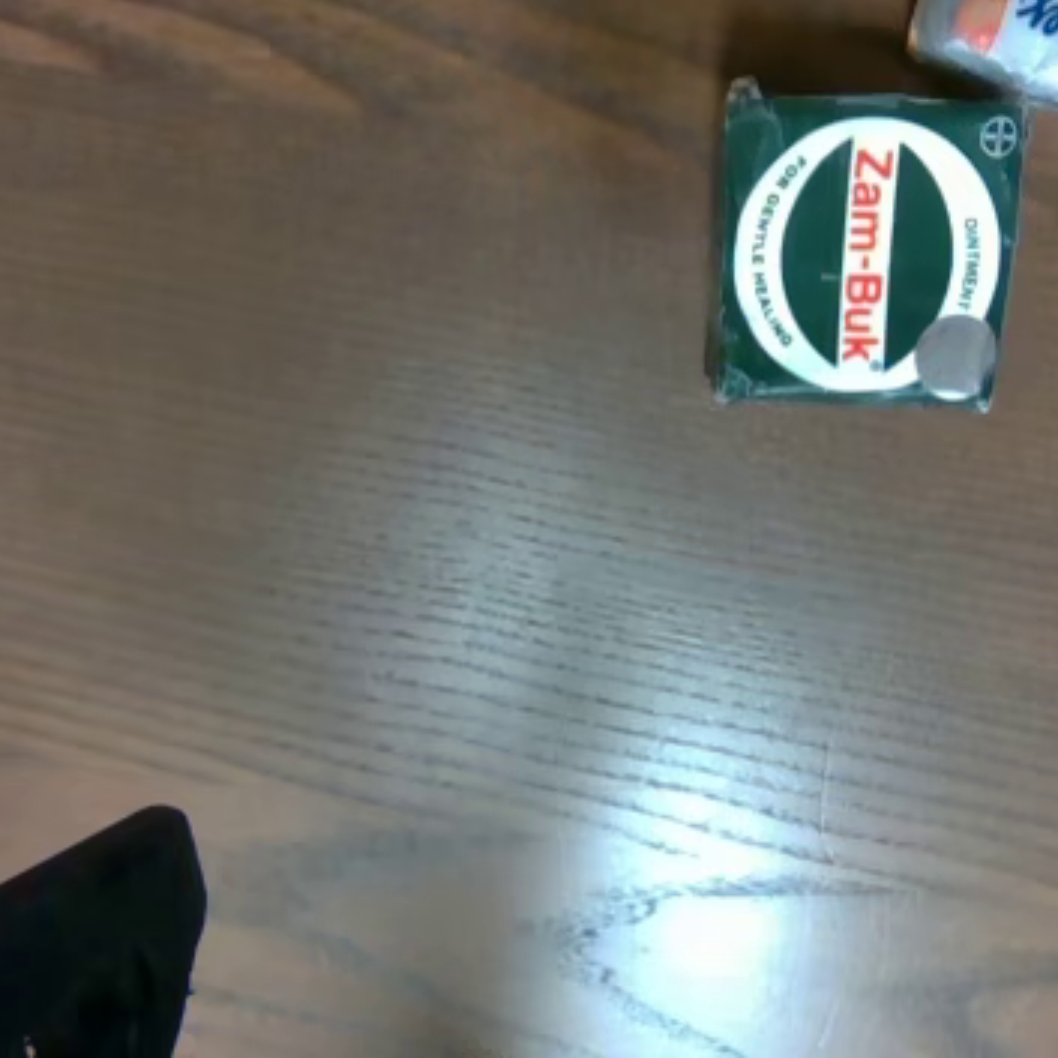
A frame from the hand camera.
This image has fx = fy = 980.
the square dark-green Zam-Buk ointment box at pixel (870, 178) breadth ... 6 cm
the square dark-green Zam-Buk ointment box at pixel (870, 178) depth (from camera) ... 20 cm
